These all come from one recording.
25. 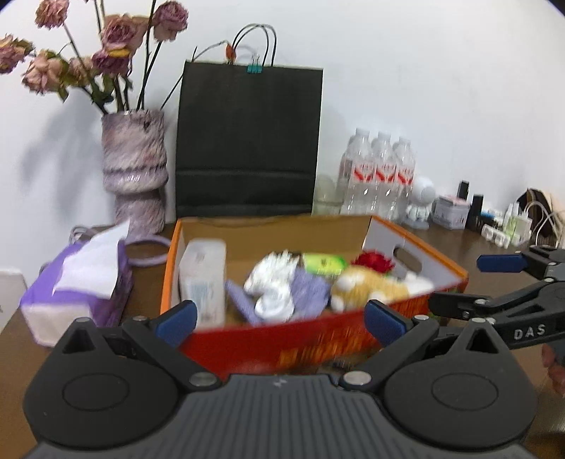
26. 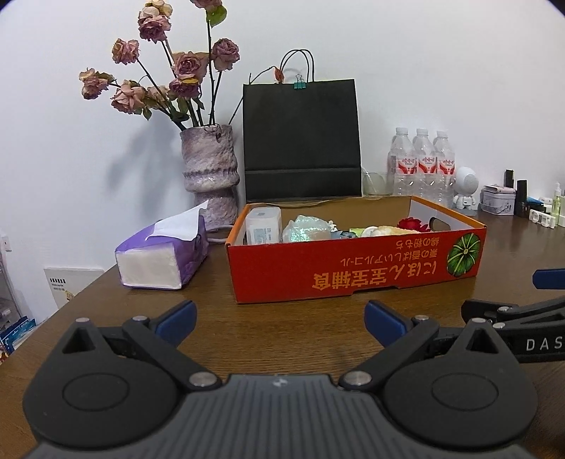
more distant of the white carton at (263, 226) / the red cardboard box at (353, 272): The white carton
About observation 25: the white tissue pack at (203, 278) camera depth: 22.0 centimetres
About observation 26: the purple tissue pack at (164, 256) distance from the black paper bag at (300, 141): 37.1 centimetres
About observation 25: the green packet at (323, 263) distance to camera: 37.3 centimetres
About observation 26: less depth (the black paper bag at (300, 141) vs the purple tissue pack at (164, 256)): The purple tissue pack
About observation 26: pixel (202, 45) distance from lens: 55.6 centimetres
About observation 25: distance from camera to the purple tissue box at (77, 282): 19.5 centimetres
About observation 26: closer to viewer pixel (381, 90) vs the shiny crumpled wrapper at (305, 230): The shiny crumpled wrapper at (305, 230)
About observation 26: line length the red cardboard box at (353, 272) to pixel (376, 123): 50.3 centimetres
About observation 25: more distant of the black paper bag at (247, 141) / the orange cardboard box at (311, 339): The black paper bag
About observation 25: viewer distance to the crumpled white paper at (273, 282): 28.0 centimetres
